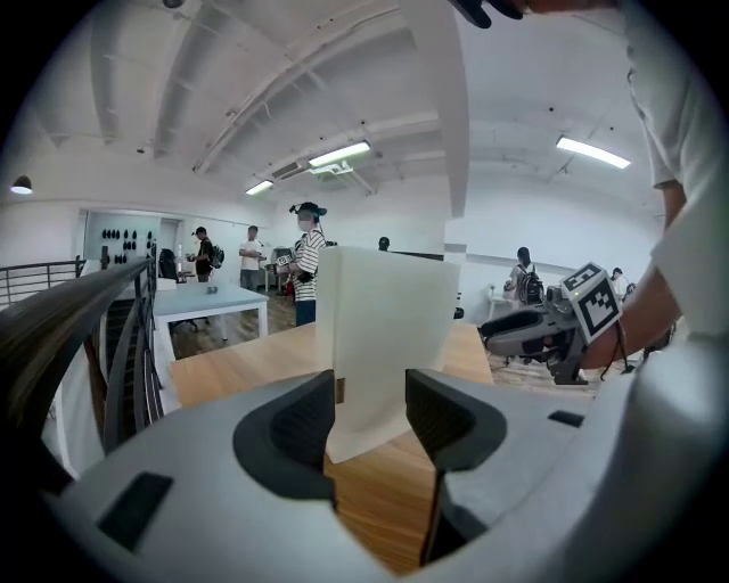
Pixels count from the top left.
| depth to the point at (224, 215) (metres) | 4.1 |
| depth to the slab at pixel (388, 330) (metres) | 0.2 |
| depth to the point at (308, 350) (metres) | 0.6 |
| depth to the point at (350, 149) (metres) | 2.2 |
